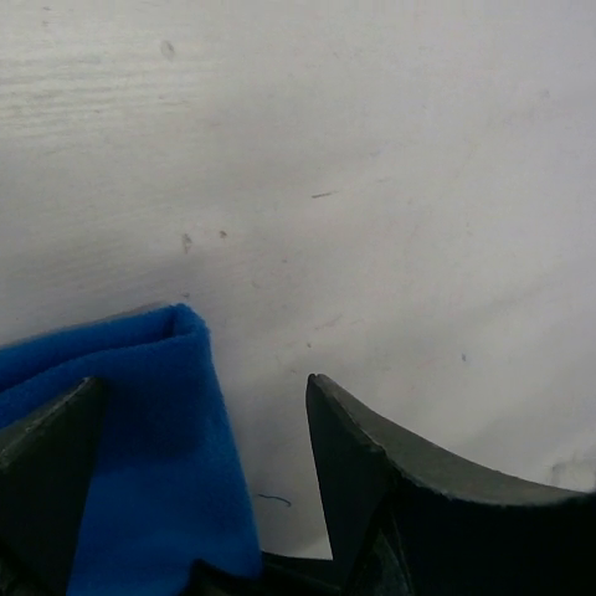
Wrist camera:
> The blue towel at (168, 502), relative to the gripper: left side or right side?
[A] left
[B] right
[A]
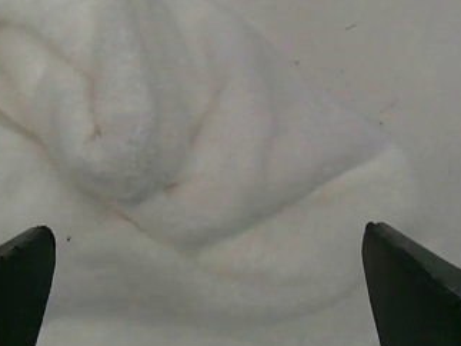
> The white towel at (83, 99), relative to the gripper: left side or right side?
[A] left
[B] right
[A]
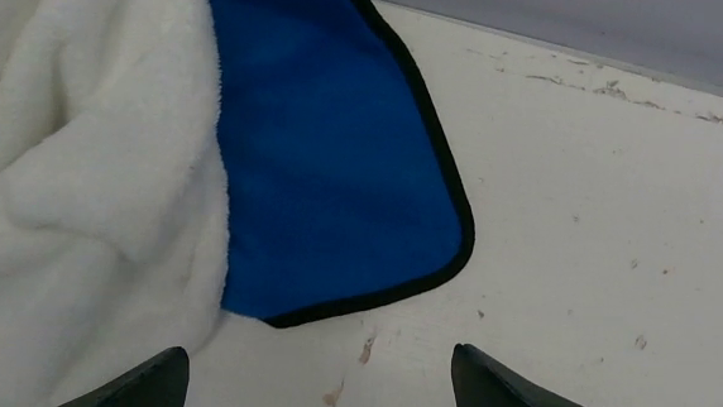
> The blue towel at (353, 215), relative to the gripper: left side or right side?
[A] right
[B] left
[A]
